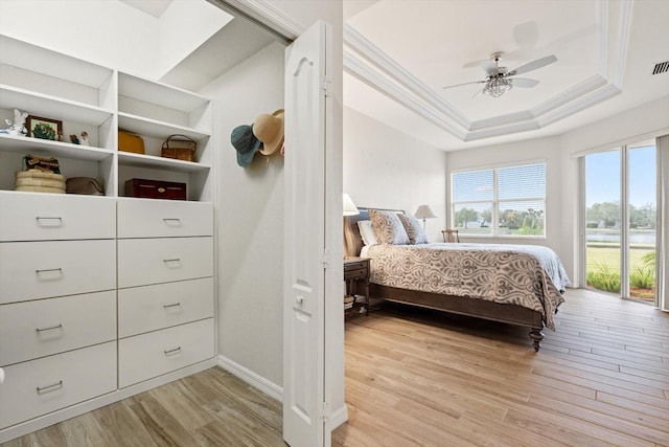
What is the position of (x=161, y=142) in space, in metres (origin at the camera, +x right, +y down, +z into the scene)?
(-1.45, -0.67, 2.62)

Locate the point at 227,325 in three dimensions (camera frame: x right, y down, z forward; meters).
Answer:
(-0.81, 0.76, 2.36)

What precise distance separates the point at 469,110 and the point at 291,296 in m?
4.72

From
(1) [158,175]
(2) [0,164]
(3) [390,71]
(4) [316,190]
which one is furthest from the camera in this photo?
(3) [390,71]

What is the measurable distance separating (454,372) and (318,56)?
2.28 metres

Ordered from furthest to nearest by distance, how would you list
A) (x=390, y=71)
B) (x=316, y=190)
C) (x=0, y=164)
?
(x=390, y=71) → (x=0, y=164) → (x=316, y=190)

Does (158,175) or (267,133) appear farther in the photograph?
(158,175)

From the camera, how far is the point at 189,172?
106 inches

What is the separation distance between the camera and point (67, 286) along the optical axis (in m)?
1.81

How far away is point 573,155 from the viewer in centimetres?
527

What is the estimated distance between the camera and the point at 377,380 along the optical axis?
7.25ft

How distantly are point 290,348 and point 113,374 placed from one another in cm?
125

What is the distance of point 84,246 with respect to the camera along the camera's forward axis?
1.87 meters

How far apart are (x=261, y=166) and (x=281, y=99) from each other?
45 centimetres

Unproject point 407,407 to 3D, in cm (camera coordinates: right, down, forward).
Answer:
(44, 110, 188)

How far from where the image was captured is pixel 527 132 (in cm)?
542

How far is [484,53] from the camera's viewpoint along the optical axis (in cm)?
333

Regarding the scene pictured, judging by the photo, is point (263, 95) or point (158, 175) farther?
point (158, 175)

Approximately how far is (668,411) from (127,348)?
3.28 meters

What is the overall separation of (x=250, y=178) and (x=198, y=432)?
1525 millimetres

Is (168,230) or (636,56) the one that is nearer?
(168,230)

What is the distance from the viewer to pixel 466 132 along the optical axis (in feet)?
19.3

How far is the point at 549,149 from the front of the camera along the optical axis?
571 cm
